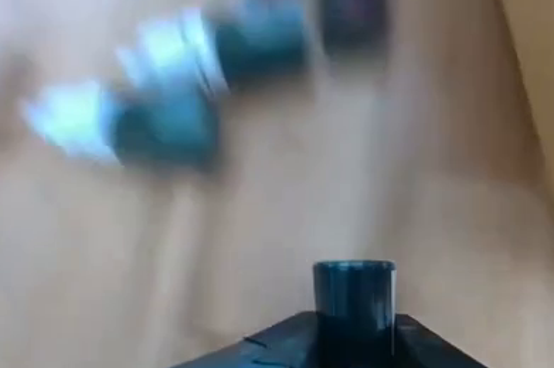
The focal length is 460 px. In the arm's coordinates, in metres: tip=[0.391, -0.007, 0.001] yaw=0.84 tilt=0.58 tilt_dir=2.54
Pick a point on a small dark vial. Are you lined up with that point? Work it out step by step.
Small dark vial: at (354, 317)
Where the gripper would land: (357, 331)
Gap right in the picture ≈ 0.000 m
Gap up in the picture ≈ 0.001 m
Picture right, in the arm's axes = (cos(yaw), sin(yaw)) = (cos(0.84), sin(0.84)) = (0.667, 0.745)
Picture up, in the arm's axes = (-sin(yaw), cos(yaw)) = (-0.745, 0.667)
Move = gap right × picture right + gap up × picture up = 0.000 × (0.667, 0.745) + 0.001 × (-0.745, 0.667) = (-0.001, 0.001) m
Goal = tip + move = (0.391, -0.007) + (-0.001, 0.001) = (0.390, -0.006) m
Distance to move = √((-0.001)² + 0.001²) = 0.001 m
Lined up (within 0.02 m)? 0.001 < 0.02, so yes
